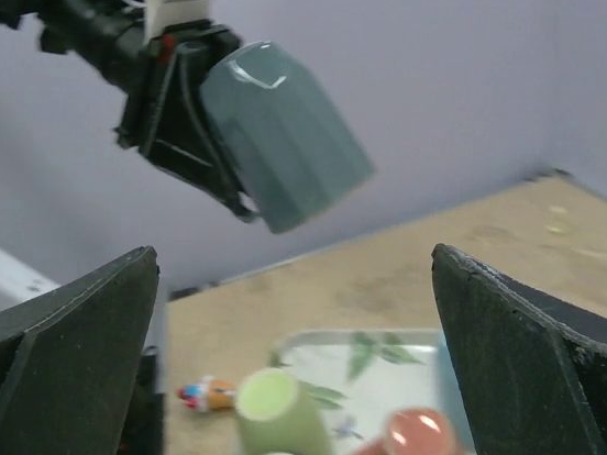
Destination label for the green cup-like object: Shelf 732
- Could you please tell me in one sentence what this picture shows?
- A black robotic gripper holds a grey-blue, cup-like object above a wooden table with a leaf-patterned tray and a few colourful items.
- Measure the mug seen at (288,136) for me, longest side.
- ~4.3 inches
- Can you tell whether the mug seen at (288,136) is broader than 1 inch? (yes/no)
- yes
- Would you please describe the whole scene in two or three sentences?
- Two dark gripper fingers frame the lower left and right of the view, which looks across a light wooden table towards a plain grey wall. On the table are a white tray with a green leaf pattern, a green cup-like object, a reddish item and a small orange, white and blue object. At the upper left, another black gripper holds up a grey-blue object.
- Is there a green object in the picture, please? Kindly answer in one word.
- Yes
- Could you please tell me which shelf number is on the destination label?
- Shelf 732
